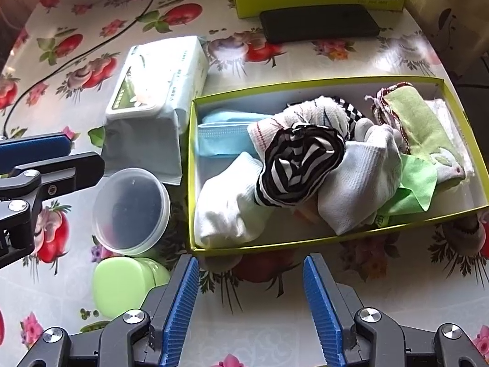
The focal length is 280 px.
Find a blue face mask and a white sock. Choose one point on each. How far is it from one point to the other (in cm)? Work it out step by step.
Blue face mask: at (222, 136), depth ≈ 25.3 cm
White sock: at (227, 219), depth ≈ 20.2 cm
Offset across the image ≈ 7.0 cm
Depth offset = 25.3 - 20.2 = 5.1 cm
Straight-line distance = √(offset across the image² + depth offset²) = √(7.0² + 5.1²) = 8.7 cm
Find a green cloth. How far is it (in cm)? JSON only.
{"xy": [414, 194], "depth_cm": 19.3}
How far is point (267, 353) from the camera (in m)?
0.21
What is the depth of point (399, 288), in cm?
21.3
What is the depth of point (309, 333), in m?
0.21
